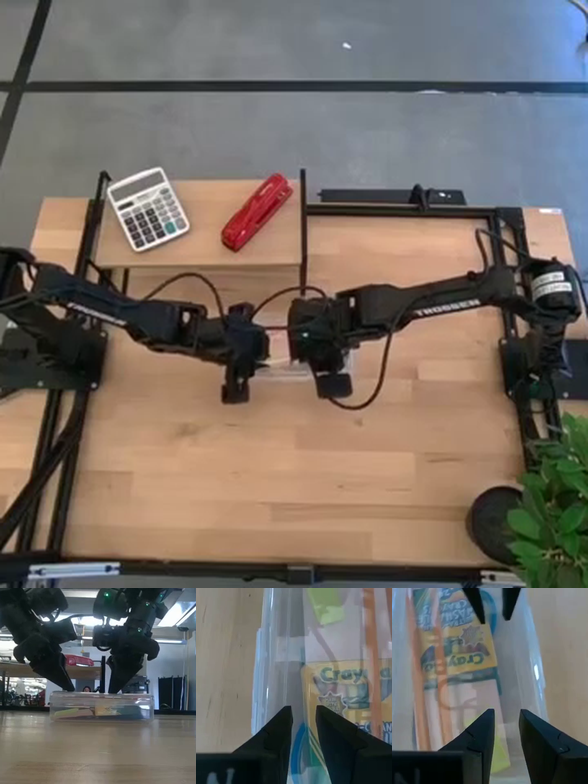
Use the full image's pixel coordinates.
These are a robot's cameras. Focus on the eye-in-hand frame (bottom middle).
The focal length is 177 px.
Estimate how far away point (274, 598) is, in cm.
15.3
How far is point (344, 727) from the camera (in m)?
0.074
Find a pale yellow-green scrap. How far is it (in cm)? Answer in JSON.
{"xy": [322, 603], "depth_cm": 15.2}
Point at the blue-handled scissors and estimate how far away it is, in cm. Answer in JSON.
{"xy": [298, 746], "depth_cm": 14.5}
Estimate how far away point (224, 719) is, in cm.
15.2
